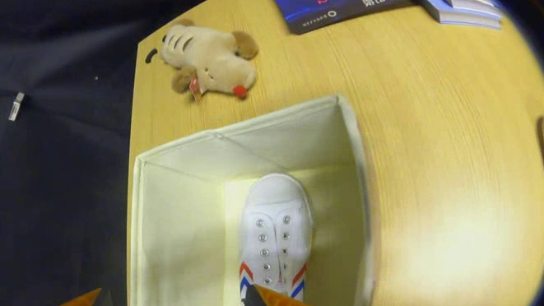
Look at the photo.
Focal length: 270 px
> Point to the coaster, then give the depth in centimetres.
No coaster in this image
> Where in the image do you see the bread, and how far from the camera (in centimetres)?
Not in view
